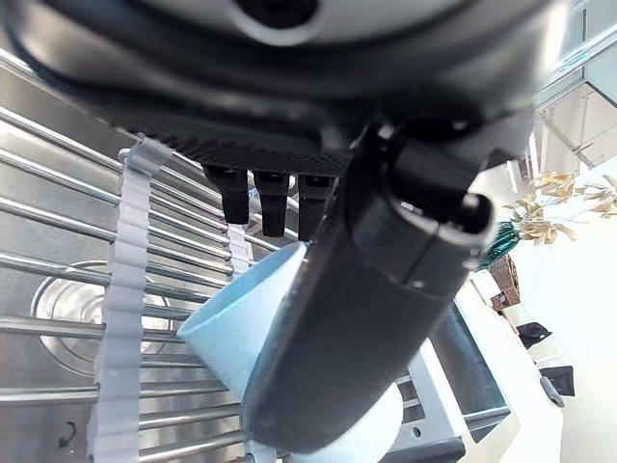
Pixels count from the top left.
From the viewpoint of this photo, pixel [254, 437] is 9.3 centimeters away.
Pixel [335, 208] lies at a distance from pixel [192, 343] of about 10.0 centimeters.
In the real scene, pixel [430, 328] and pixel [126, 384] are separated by 15.5 centimeters, point to point.
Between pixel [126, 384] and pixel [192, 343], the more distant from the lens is pixel [126, 384].
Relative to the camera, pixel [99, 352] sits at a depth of 15.0 centimeters.
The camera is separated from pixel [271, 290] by 12.2 centimeters.
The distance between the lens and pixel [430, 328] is 6.6 centimeters.
